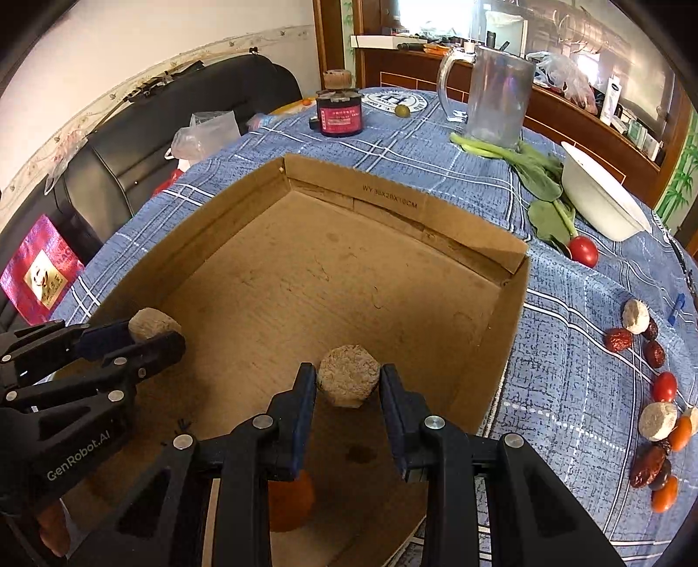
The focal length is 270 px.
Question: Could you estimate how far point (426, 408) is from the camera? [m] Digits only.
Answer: 0.084

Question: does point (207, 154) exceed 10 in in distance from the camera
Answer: yes

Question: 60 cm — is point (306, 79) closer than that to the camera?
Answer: no

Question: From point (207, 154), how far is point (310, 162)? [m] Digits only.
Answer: 0.533

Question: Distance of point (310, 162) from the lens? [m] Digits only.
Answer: 0.191

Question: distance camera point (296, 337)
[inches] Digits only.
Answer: 5.8

